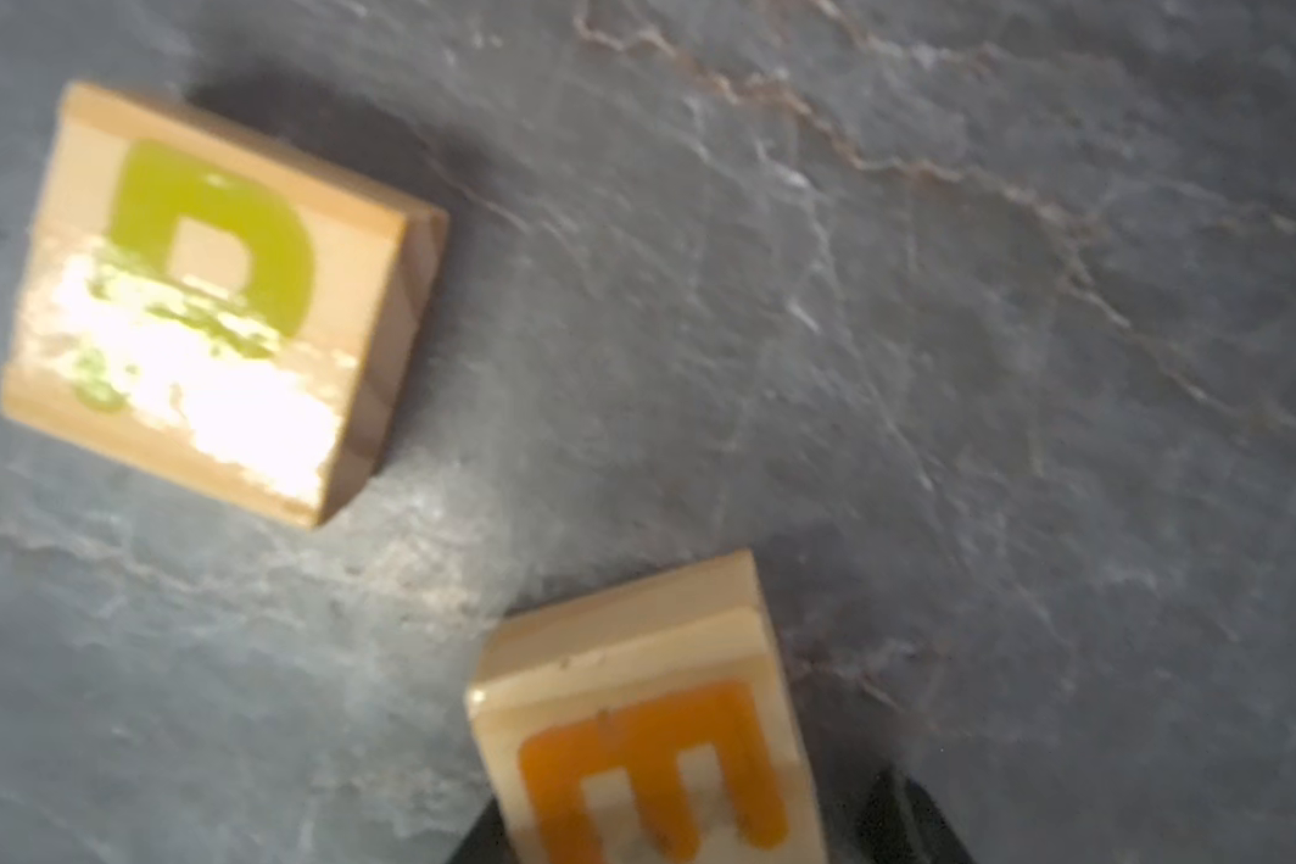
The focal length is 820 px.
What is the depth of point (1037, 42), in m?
0.082
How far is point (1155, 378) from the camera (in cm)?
8.8
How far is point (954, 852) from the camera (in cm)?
8.5
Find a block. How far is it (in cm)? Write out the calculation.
Location: (635, 728)
Edges: (499, 796), (791, 712)
Size in pixels = sqrt((791 - 499)^2 + (796 - 712)^2) = 304 px
Actual size: about 3.0 cm
Distance = focal length * actual size / size in pixels = 820 * 3.0 / 304 = 8.1 cm
